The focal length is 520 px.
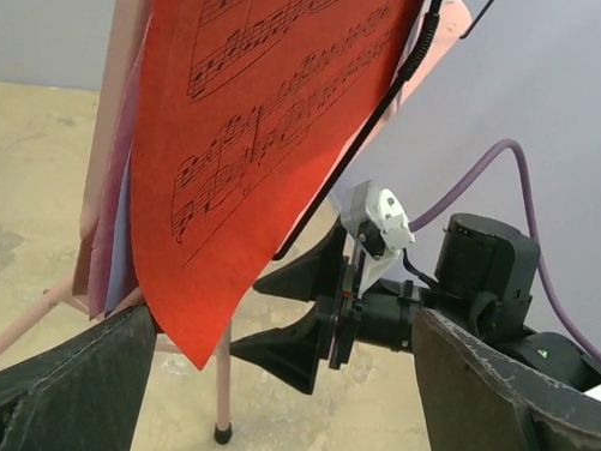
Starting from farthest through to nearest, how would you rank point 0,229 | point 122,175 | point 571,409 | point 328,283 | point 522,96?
point 522,96, point 0,229, point 328,283, point 122,175, point 571,409

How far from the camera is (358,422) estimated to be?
0.665m

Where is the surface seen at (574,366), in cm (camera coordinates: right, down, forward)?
(19.2, 9.9, 35.7)

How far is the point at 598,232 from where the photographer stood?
23.80 inches

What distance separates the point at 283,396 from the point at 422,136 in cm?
44.7

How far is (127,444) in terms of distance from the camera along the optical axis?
0.125 m

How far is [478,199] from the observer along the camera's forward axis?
2.412 feet

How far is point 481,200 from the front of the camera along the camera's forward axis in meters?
0.730

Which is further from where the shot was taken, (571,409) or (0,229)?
(0,229)

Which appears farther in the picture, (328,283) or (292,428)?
(292,428)

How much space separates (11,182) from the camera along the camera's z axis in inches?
25.07

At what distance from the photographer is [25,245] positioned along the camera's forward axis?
1.965 ft

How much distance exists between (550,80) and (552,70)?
1.3 cm

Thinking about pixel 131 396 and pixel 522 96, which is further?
pixel 522 96

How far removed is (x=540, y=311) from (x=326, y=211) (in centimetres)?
37.2

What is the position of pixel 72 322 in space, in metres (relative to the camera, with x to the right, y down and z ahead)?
(-0.251, 0.106, 0.571)

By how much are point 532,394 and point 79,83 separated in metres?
0.826

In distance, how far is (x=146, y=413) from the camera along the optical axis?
1.804 ft

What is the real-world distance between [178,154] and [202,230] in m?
0.037

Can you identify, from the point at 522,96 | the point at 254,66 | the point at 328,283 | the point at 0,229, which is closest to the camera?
the point at 254,66

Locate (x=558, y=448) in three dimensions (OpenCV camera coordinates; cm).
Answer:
(3.2, 2.8, 6.3)

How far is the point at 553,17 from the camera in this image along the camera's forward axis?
0.640 m

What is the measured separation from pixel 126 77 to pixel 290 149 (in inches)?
3.70
